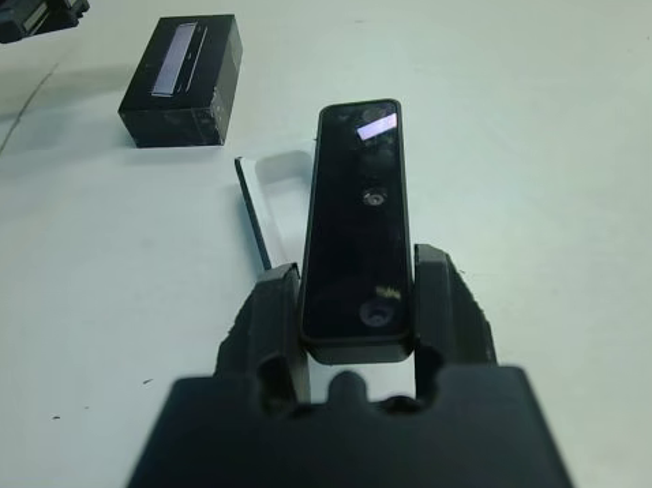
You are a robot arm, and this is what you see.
In terms of distance from the camera, by what margin does the surface at (x=86, y=237) exceed the surface at (x=401, y=308)? Tell me briefly.
Approximately 122 millimetres.
Distance of the surface at (x=438, y=188) from the lens? Tell me briefly.
Roughly 229 millimetres from the viewpoint.
From the camera's viewpoint, is the surface at (x=536, y=228) closer in than the surface at (x=430, y=342)? Reply YES or NO.
NO
Please determine whether the surface at (x=96, y=387) is closer to the camera than the surface at (x=367, y=311). Reply YES or NO.
NO
I'd like to know the distance between the surface at (x=401, y=308) and the surface at (x=96, y=387). Tell me briefly.
Best guess: 144 millimetres.
how far away is the surface at (x=438, y=188) from the surface at (x=536, y=228)
Tell me briefly.
Roughly 57 millimetres.
